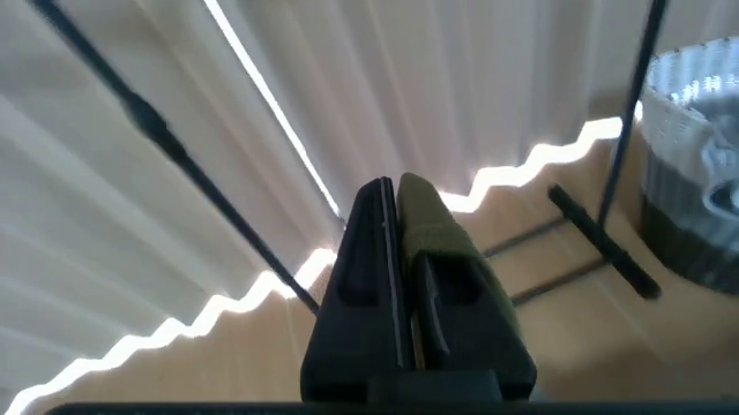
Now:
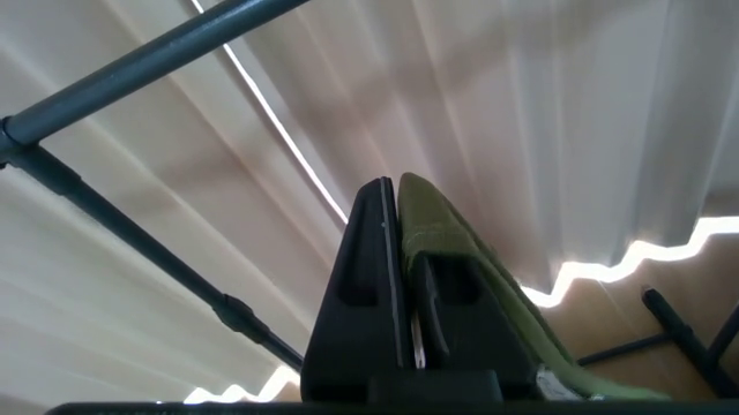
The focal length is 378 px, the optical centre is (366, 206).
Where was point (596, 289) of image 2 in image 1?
[508, 192]
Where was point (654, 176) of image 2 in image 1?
[543, 68]
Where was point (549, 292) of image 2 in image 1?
[467, 194]
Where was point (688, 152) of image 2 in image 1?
[568, 43]
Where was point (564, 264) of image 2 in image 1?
[479, 170]
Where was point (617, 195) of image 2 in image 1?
[515, 86]
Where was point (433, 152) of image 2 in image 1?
[346, 19]
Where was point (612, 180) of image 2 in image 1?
[509, 68]
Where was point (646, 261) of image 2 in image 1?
[548, 165]
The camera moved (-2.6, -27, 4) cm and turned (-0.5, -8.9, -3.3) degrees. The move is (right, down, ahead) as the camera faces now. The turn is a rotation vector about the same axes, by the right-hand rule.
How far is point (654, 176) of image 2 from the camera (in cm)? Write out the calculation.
In image 1: (543, 68)
Lens distortion: small
With the camera's turn undone = (543, 68) rotated by (0.5, 8.9, 3.3) degrees = (631, 64)
Shift in y = 64 - 176 = -112 px
Pixels from centre = 64 - 206 = -142 px
Depth = (focal length * move down - pixels from centre * move ahead) / shift = (378 * (-27) - (-142) * 4) / (-112) = (-10206 - (-568)) / (-112) = -9638 / (-112) = 86.1 cm
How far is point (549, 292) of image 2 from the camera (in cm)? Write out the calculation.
In image 1: (467, 194)
Lens distortion: small
With the camera's turn undone = (467, 194) rotated by (0.5, 8.9, 3.3) degrees = (534, 198)
Shift in y = 198 - 292 = -94 px
Pixels from centre = 198 - 206 = -8 px
Depth = (focal length * move down - pixels from centre * move ahead) / shift = (378 * (-27) - (-8) * 4) / (-94) = (-10206 - (-32)) / (-94) = -10174 / (-94) = 108.2 cm
